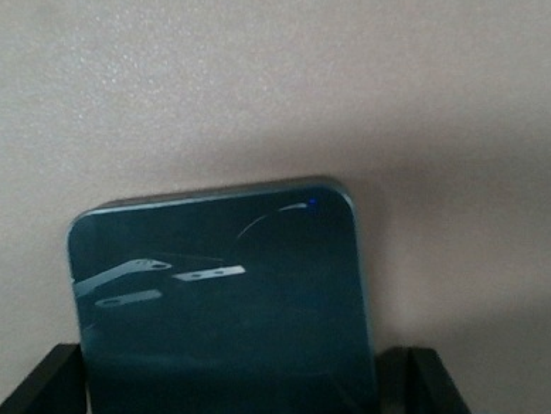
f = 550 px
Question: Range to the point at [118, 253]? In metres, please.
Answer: 0.139 metres

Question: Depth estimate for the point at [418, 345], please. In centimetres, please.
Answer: 15.2 centimetres

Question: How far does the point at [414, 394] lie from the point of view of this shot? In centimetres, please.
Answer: 14.1 centimetres

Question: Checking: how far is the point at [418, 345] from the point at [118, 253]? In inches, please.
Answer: 3.3 inches

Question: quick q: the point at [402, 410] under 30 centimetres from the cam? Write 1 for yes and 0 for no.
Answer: 1

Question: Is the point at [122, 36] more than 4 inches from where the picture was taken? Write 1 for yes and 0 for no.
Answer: 1

